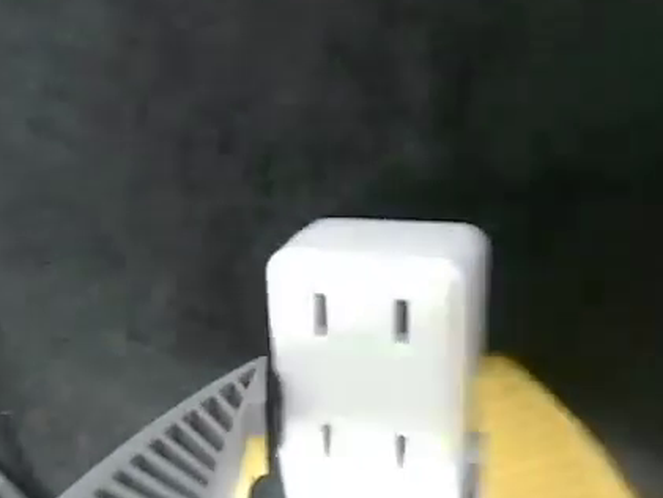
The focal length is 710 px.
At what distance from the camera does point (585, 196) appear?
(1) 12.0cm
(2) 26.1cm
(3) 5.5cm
1
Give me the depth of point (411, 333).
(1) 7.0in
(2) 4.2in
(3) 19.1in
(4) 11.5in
2
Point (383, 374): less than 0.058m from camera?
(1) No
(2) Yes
1
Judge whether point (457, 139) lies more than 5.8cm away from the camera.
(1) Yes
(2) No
1
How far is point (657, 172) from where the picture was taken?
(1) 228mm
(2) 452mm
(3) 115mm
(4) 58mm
3
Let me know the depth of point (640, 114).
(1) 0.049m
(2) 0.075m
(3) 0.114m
3
